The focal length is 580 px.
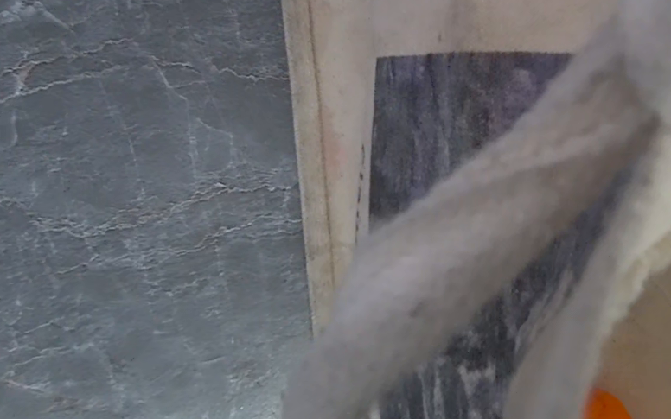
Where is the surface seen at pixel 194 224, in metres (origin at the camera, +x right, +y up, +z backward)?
(-0.060, -0.004, -0.304)

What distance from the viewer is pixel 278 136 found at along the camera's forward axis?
299 mm

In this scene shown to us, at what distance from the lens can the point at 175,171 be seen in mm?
300

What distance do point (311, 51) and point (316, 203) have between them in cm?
7.0

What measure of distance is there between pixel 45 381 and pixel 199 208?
9.2cm

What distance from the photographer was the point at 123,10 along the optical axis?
0.943 feet

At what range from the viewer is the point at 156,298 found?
30.9 cm

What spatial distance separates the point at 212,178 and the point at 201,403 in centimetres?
10.0

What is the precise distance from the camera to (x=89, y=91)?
0.293m

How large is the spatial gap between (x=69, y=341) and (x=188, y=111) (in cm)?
10.7

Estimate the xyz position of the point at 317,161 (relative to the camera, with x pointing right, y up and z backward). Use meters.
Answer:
(-0.006, 0.023, -0.301)

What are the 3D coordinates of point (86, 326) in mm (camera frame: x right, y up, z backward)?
(-103, -46, -310)

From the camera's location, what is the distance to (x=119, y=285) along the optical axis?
30.8 centimetres

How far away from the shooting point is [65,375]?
1.028 feet

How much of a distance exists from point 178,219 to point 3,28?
102 millimetres

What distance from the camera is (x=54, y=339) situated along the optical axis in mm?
310

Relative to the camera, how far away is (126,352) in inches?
12.32

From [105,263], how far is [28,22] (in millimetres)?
103
